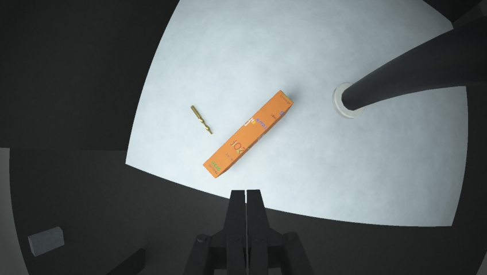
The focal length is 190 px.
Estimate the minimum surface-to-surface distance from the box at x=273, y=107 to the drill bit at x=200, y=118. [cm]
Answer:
Approx. 5.3 centimetres.
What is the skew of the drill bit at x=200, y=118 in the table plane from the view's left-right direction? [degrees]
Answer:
Approx. 53 degrees.
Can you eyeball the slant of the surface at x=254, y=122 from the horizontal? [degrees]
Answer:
Approx. 0 degrees.
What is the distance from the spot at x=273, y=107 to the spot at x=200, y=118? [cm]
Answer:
Approx. 19.4 centimetres.
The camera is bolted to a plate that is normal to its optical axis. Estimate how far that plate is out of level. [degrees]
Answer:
Approx. 6 degrees.
